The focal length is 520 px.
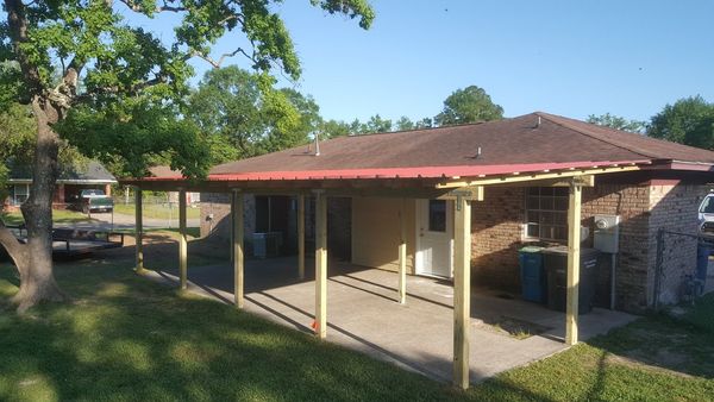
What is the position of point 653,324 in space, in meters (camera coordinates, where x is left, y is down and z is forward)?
(-4.71, 1.95, 8.27)

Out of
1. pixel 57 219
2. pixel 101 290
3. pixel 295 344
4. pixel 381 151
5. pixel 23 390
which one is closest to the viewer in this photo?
pixel 23 390

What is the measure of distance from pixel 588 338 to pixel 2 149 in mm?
23562

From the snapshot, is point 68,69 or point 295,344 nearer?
point 295,344

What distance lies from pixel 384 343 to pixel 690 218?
22.6ft

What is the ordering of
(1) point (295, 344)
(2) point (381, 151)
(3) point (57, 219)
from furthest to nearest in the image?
1. (3) point (57, 219)
2. (2) point (381, 151)
3. (1) point (295, 344)

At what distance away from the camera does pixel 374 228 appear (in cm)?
1393

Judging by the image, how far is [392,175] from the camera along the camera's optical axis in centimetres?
633

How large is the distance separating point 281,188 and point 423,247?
520 cm

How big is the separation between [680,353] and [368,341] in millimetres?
4180

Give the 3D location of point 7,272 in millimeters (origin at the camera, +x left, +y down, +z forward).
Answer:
(8850, 1824, 13211)

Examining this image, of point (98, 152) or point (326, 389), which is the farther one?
point (98, 152)

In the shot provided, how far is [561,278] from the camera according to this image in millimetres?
8969

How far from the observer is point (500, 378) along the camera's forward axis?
5996 millimetres

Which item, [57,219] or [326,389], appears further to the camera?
[57,219]

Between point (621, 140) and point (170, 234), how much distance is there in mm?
19024

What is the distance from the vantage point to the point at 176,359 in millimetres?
6633

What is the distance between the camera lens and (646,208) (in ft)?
28.3

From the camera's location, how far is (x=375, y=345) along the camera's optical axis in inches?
287

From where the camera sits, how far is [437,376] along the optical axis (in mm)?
6094

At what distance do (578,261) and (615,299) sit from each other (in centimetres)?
214

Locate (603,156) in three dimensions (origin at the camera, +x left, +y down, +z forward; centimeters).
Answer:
(-410, -74, 866)

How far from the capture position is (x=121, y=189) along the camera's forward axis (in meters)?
51.4
